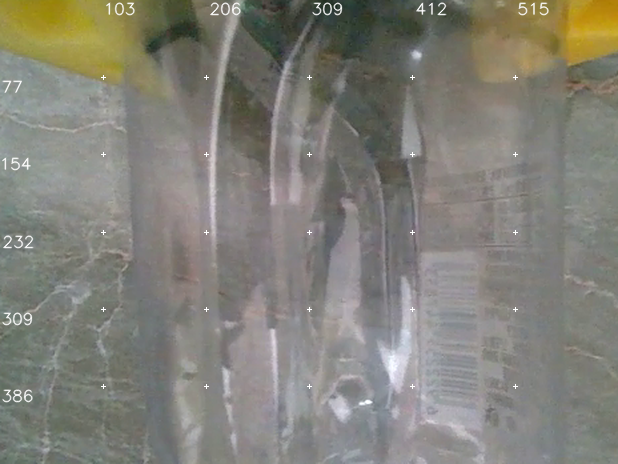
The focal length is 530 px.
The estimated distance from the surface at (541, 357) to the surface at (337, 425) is 4.2 centimeters.
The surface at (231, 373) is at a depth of 10.4 centimeters.
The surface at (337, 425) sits 9.9 centimeters from the camera.
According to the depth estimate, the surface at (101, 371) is 10.4 centimeters from the camera.
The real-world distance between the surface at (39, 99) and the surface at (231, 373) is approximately 6.5 centimeters.
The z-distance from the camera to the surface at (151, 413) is 10.3 centimeters.
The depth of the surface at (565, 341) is 9.3 centimeters.
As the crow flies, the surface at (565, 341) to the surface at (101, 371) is 8.9 centimeters.
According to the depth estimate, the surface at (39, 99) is 10.6 centimeters from the camera.
